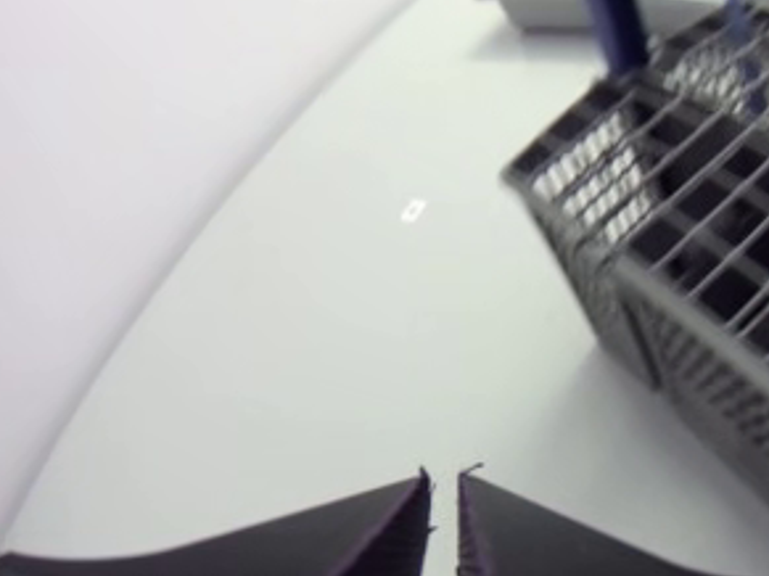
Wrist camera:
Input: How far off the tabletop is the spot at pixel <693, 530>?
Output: Approx. 0.0 centimetres.
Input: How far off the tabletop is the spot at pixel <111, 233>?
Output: Approx. 7.2 centimetres.
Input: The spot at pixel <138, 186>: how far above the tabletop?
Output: Approx. 8.0 centimetres.
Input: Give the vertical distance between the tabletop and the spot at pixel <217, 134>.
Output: Approx. 5.1 centimetres.
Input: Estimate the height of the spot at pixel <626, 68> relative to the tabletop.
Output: Approx. 12.7 centimetres.
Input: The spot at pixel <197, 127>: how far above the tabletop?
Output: Approx. 7.3 centimetres.
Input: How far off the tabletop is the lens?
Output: Approx. 25.3 centimetres.
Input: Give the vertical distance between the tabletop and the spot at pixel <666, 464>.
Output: Approx. 0.0 centimetres.
